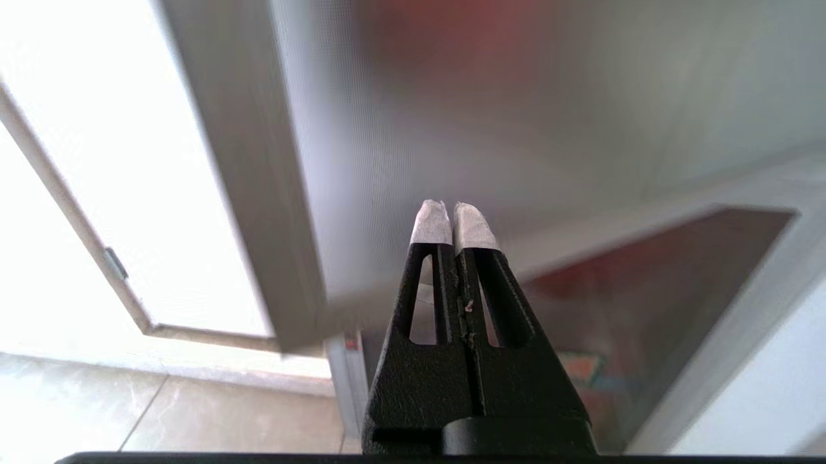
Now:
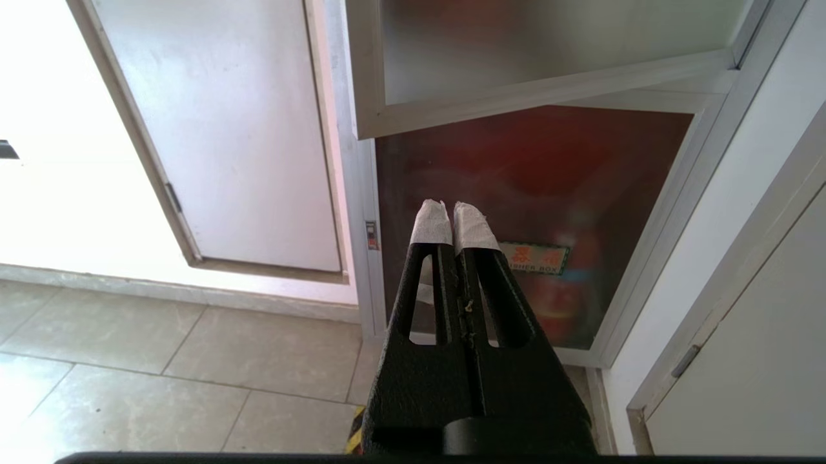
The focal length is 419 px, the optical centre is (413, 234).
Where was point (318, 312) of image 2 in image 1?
[296, 385]
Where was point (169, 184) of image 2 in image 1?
[109, 249]
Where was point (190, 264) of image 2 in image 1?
[144, 332]
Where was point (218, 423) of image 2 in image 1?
out of view
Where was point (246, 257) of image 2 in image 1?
[209, 325]
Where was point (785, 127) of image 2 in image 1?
out of view
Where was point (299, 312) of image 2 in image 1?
[273, 384]
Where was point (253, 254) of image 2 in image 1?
[216, 322]
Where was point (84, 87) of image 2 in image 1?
out of view
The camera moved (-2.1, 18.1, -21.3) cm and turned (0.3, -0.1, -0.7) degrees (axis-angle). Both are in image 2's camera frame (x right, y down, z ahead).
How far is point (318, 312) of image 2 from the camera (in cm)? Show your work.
Match in image 1: (296, 385)
Lens distortion: small
Without the rotation = (296, 385) rotated by (-0.3, 0.1, 0.7) degrees = (295, 386)
Disparity in y = 386 - 312 = 74 px
Pixels from centre = 386 - 234 = 152 px
Depth = (focal length * move down - pixels from centre * move ahead) / disparity = (419 * 18.1 - 152 * (-21.3)) / 74 = (7583.9 - (-3237.6)) / 74 = 10821.5 / 74 = 146.2 cm
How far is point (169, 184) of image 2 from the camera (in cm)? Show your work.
Match in image 1: (109, 249)
Lens distortion: small
Without the rotation = (109, 249) rotated by (-0.3, 0.1, 0.7) degrees = (110, 247)
Disparity in y = 247 - 184 = 63 px
Pixels from centre = 247 - 234 = 13 px
Depth = (focal length * move down - pixels from centre * move ahead) / disparity = (419 * 18.1 - 13 * (-21.3)) / 63 = (7583.9 - (-276.9)) / 63 = 7860.8 / 63 = 124.8 cm
